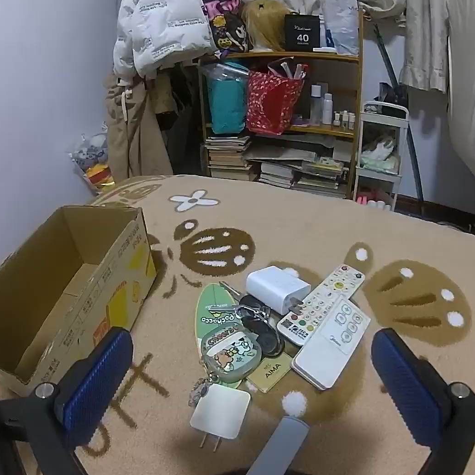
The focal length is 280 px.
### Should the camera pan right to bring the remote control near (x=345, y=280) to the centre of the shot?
yes

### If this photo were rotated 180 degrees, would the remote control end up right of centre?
no

